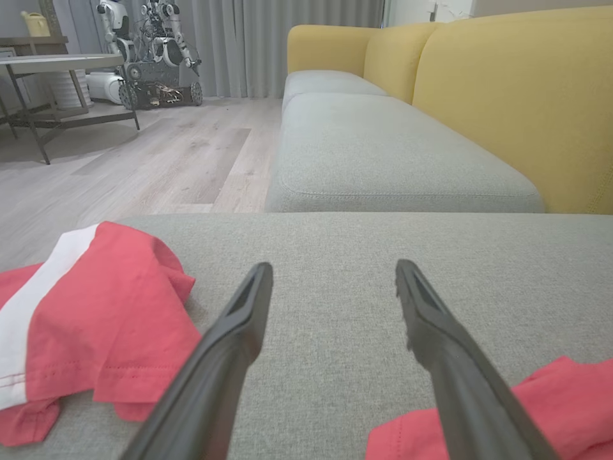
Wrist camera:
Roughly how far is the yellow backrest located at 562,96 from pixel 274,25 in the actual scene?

129.3 in

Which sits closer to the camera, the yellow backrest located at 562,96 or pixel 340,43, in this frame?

The yellow backrest located at 562,96

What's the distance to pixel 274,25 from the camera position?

126.9 in

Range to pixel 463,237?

13.6 in

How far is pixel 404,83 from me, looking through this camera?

60.8 in

